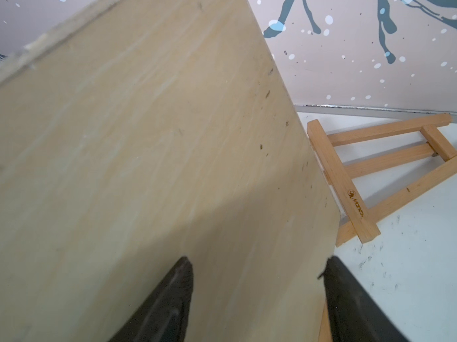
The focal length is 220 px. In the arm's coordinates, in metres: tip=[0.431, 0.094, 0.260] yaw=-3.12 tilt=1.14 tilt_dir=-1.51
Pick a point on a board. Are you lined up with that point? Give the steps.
Board: at (128, 153)
Where the gripper would land, going straight down: (275, 312)
Error right in the image ≈ -0.046 m
Error up in the image ≈ 0.028 m
Image right, in the arm's axes = (cos(yaw), sin(yaw)) = (cos(-3.12), sin(-3.12)) = (-1.000, -0.022)
Image up, in the arm's axes = (-sin(yaw), cos(yaw)) = (0.022, -1.000)
Move = error right × image right + error up × image up = -0.046 × (-1.000, -0.022) + 0.028 × (0.022, -1.000) = (0.047, -0.027) m
Target = tip + move = (0.431, 0.094) + (0.047, -0.027) = (0.478, 0.067) m
Distance to move = √(0.047² + (-0.027)²) = 0.054 m
Lined up (within 0.02 m)? 0.054 ≥ 0.02, so no
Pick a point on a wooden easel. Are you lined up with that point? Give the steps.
Wooden easel: at (365, 218)
Where the gripper would land, going straight down: (275, 312)
Error right in the image ≈ 0.121 m
Error up in the image ≈ 0.090 m
Image right, in the arm's axes = (cos(yaw), sin(yaw)) = (cos(-3.12), sin(-3.12)) = (-1.000, -0.022)
Image up, in the arm's axes = (-sin(yaw), cos(yaw)) = (0.022, -1.000)
Move = error right × image right + error up × image up = 0.121 × (-1.000, -0.022) + 0.090 × (0.022, -1.000) = (-0.119, -0.093) m
Target = tip + move = (0.431, 0.094) + (-0.119, -0.093) = (0.312, 0.001) m
Distance to move = √((-0.119)² + (-0.093)²) = 0.151 m
Lined up (within 0.02 m)? 0.151 ≥ 0.02, so no
